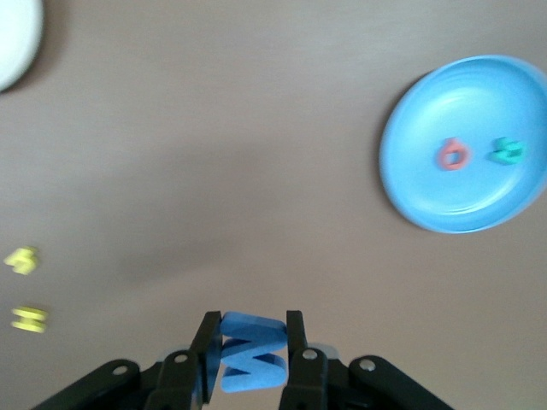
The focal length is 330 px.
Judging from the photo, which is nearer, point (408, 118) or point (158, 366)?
point (158, 366)

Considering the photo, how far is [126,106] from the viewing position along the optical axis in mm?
370

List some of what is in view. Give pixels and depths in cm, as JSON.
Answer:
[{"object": "blue plate", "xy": [410, 129], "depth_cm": 37.4}]

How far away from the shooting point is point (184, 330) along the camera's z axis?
18.08 inches

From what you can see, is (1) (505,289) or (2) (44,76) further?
(1) (505,289)

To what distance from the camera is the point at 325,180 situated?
39.9cm

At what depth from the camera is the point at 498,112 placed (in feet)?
1.225

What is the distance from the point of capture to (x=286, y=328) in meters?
0.141

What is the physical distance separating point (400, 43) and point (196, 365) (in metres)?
0.372

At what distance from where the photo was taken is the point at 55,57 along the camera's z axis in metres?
0.354

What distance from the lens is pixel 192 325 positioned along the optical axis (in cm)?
45.7

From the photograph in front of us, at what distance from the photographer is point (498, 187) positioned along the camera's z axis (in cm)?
39.6

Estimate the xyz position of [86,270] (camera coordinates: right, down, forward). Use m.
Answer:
(-0.246, 0.084, 0.429)

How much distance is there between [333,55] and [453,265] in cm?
30.8

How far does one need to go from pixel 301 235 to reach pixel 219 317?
0.275 m

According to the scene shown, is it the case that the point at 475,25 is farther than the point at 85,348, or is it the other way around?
the point at 85,348

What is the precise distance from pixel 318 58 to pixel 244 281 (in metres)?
0.286

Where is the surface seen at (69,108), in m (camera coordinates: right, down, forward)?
(-0.232, -0.111, 0.369)
